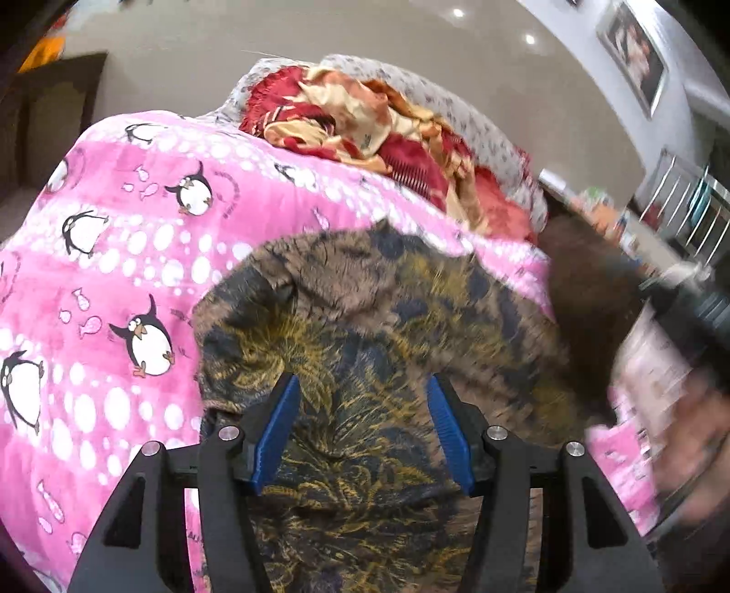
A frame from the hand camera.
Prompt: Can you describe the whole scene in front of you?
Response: My two gripper fingers are pointed at a dark patterned garment spread over a pink cover printed with penguins. Behind it is a bunched-up red and gold cloth, and a blurry hand is at the right edge. The background shows a plain wall, a framed picture and a metal rack.

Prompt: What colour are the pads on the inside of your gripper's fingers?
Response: The pads on my gripper's fingers are blue.

Prompt: Of point 145,232 and point 529,320, which one is farther from the camera?
Response: point 529,320

Prompt: For this image, is the camera closer to the garment at 365,319 or not, when compared with point 534,122? Answer yes or no.
Response: Yes

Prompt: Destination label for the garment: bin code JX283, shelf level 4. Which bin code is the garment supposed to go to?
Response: JX283

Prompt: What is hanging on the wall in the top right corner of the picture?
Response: A framed picture.

Prompt: From this vantage point, how far off is point 193,154, in cm? Roughly is fine.
Response: 21

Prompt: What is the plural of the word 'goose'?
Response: Geese

